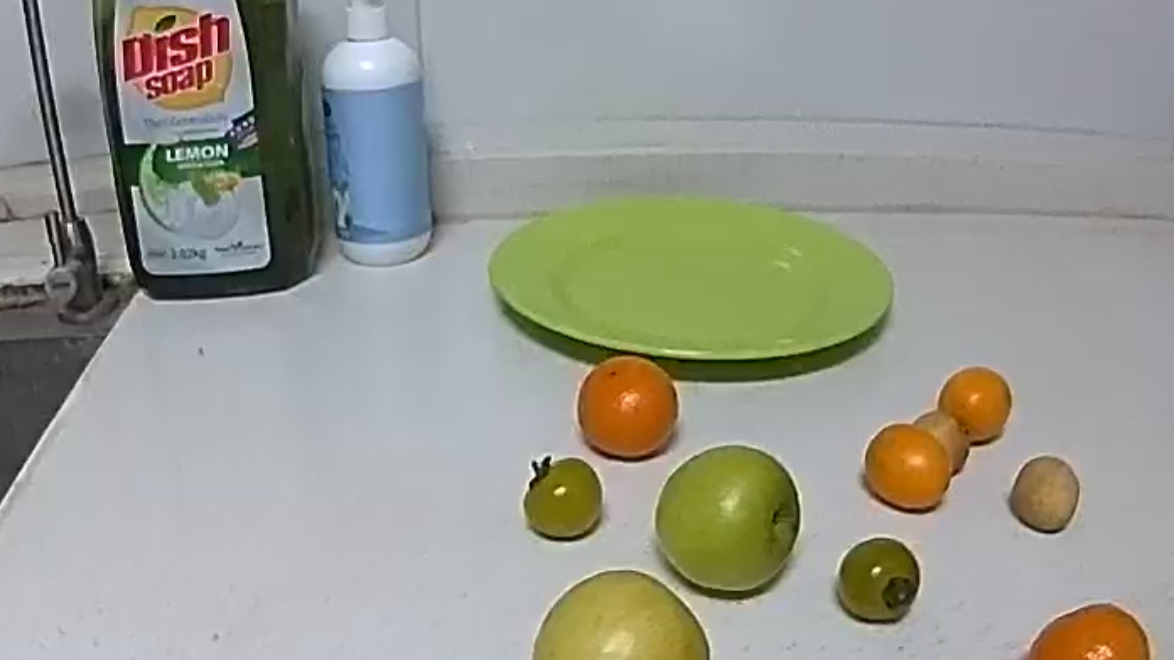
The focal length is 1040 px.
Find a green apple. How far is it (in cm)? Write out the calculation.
Location: (724, 517)
Edge pixels: (727, 446), (727, 598)
Size in the image = 598 - 446 = 152 px
Real size ≈ 5.1 cm
Distance = focal length × real size / size in the image = 1040 × 5.1 / 152 = 34.9 cm
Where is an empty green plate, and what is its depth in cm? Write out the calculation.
Location: (692, 284)
Edge pixels: (487, 278), (892, 291)
Size in the image = √((892 - 487)² + (291 - 278)²) = 405 px
Real size ≈ 21.9 cm
Distance = focal length × real size / size in the image = 1040 × 21.9 / 405 = 56.2 cm
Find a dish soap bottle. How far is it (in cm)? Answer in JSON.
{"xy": [199, 105], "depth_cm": 53.0}
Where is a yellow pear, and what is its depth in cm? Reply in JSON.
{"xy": [619, 659], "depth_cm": 27.0}
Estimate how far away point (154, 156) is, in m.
0.543
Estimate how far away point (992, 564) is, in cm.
35.0
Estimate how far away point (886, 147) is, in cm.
66.7
